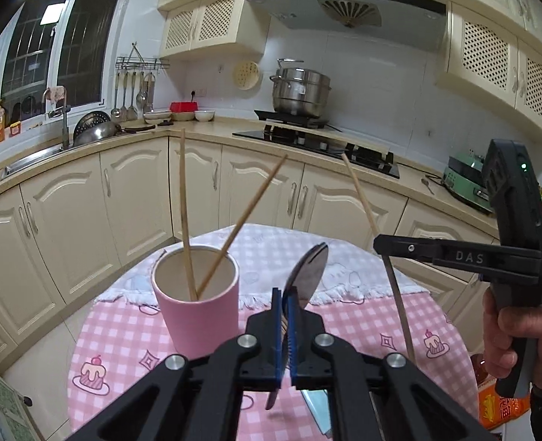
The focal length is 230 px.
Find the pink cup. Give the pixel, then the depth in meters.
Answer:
(197, 305), 0.162 meters

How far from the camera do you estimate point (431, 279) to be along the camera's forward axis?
752 mm

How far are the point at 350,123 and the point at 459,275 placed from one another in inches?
39.57

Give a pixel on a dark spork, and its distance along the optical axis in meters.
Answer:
(308, 273), 0.124 meters

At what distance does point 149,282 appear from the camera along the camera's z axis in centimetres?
30.2

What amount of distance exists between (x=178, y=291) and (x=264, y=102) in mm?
1493

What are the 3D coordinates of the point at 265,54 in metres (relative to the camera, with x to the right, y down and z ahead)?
(-0.054, -1.129, 1.274)

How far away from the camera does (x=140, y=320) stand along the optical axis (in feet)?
0.800

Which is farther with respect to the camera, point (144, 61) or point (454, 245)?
point (144, 61)

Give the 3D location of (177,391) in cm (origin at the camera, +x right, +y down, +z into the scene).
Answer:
(-2.8, 4.8, 4.9)

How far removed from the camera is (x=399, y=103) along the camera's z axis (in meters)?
1.032

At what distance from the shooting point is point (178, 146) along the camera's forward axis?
115.2cm

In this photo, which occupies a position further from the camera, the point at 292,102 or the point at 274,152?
the point at 292,102

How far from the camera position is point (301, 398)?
0.187m

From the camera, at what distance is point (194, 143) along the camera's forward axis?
1.091 metres

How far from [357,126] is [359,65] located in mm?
383

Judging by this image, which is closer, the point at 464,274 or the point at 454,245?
the point at 454,245

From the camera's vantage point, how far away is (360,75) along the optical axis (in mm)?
1077

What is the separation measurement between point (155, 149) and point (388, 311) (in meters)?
1.266
